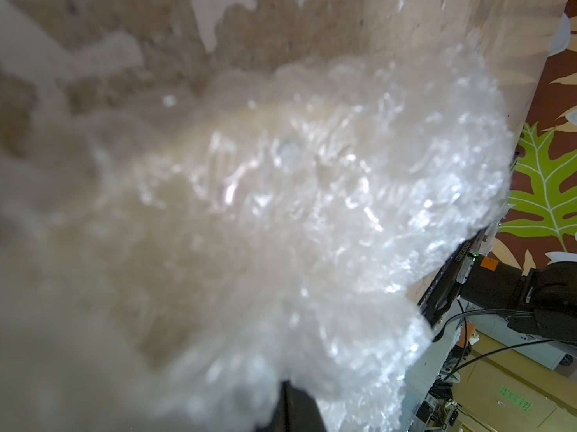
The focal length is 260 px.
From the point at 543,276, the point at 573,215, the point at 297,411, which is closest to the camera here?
the point at 297,411

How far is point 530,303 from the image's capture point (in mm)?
306

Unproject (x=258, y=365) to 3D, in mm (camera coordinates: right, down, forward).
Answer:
(-8, 38, 70)

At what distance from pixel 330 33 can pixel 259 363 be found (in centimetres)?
8.8

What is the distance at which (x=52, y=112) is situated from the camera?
4.3cm

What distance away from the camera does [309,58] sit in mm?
71

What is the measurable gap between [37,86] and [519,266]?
79.3 cm

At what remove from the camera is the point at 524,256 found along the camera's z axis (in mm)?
582

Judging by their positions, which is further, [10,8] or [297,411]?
[297,411]

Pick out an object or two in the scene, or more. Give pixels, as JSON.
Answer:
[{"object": "bubble wrap", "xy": [294, 197]}]

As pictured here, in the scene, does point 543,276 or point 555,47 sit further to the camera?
point 555,47

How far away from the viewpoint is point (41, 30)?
0.038 metres

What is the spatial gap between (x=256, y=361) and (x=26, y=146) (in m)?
0.065

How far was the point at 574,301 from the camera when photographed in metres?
0.279

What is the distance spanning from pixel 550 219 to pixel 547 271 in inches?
11.88

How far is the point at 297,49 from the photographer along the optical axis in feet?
0.224

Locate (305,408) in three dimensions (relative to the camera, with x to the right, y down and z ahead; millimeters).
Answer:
(4, 46, 67)

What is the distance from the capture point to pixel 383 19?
88mm
